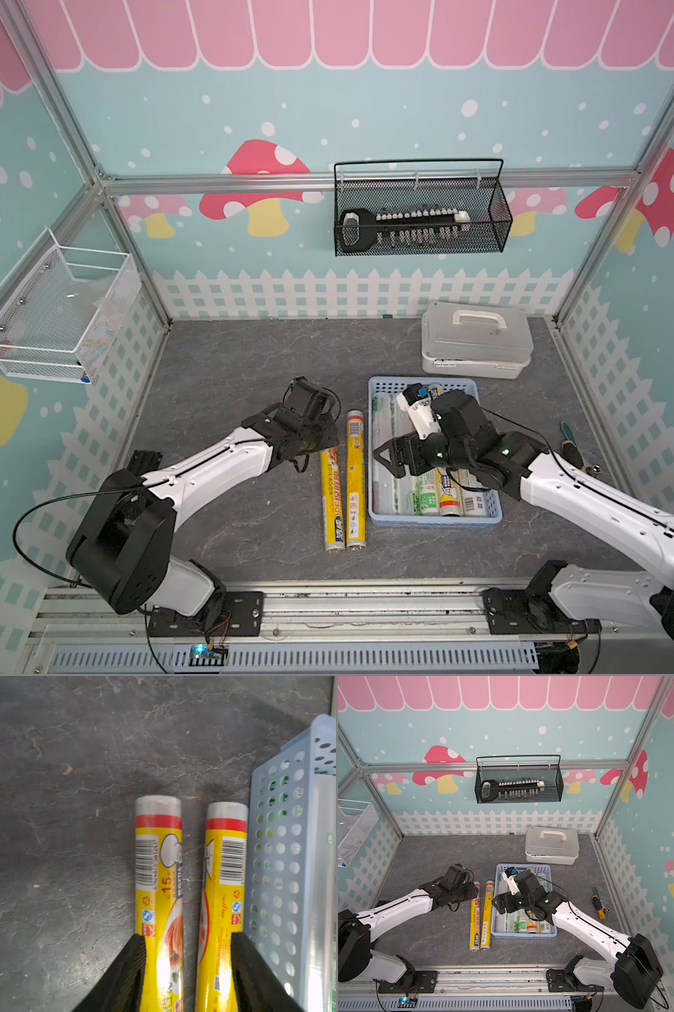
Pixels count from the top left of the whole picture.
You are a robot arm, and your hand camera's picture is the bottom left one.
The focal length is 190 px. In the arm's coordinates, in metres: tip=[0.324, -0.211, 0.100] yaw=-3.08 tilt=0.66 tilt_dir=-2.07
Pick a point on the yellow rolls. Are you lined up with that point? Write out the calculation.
Yellow rolls: pixel (164, 898)
Spot straight below the gripper: (158, 915)
Error right in the picture: about 0.004 m
Error up in the picture: about 0.012 m
Picture right, in the arm's axes = (cos(yaw), sin(yaw)) = (cos(-3.08), sin(-3.08)) = (-0.998, -0.062)
Picture up, in the arm's axes = (-sin(yaw), cos(yaw)) = (0.062, -0.998)
Move = error right * picture right + error up * picture up = 0.004 * (-0.998, -0.062) + 0.012 * (0.062, -0.998) = (-0.003, -0.012) m
New position = tip + move = (0.324, -0.211) + (-0.003, -0.012) = (0.321, -0.223) m
Distance to move = sqrt((-0.003)^2 + (-0.012)^2) = 0.012 m
Lined up (within 0.02 m)? 0.012 < 0.02, so yes
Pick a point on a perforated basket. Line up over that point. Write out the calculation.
Perforated basket: pixel (279, 862)
Spot straight below the gripper: (158, 915)
Error right in the picture: about 0.102 m
Error up in the picture: about 0.037 m
Picture right, in the arm's axes = (cos(yaw), sin(yaw)) = (cos(-3.08), sin(-3.08)) = (-0.998, -0.062)
Picture up, in the arm's axes = (-sin(yaw), cos(yaw)) = (0.062, -0.998)
Move = error right * picture right + error up * picture up = 0.102 * (-0.998, -0.062) + 0.037 * (0.062, -0.998) = (-0.100, -0.043) m
New position = tip + move = (0.324, -0.211) + (-0.100, -0.043) = (0.224, -0.254) m
Distance to move = sqrt((-0.100)^2 + (-0.043)^2) = 0.109 m
Lined up before moving (within 0.02 m)? 0.109 >= 0.02, so no
